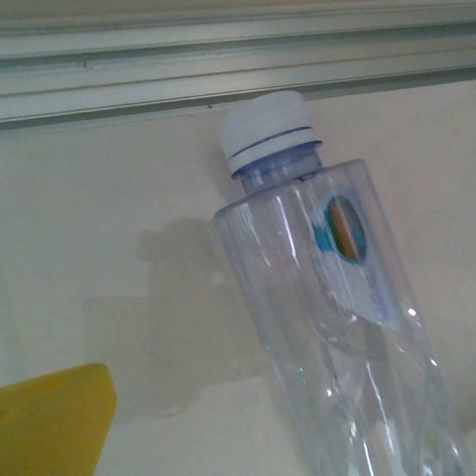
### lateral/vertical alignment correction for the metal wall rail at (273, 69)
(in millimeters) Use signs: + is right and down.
(-11, -64)

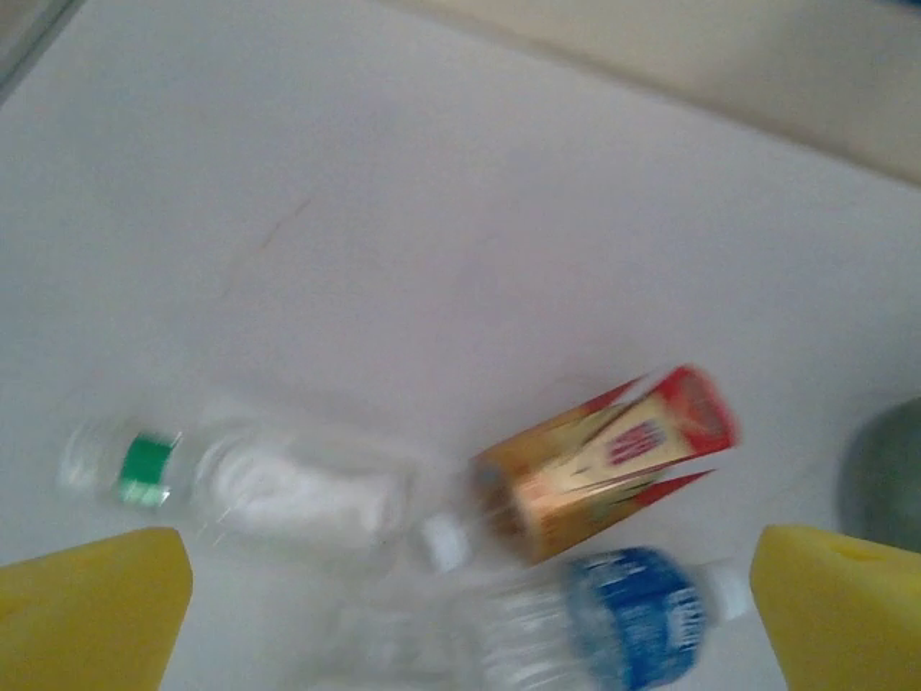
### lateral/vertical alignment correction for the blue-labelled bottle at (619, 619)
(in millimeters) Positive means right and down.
(+72, +159)

